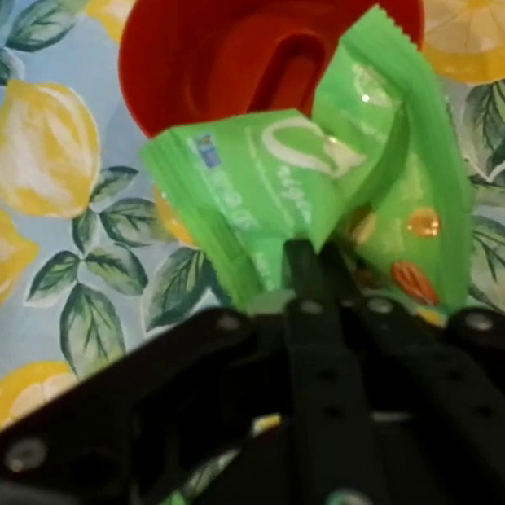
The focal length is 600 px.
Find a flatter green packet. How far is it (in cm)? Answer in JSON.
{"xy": [271, 177], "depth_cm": 16.4}
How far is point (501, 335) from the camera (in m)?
0.116
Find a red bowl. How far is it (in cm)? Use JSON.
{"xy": [249, 5], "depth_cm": 29.7}
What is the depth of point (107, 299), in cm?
29.4
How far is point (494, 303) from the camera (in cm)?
25.1
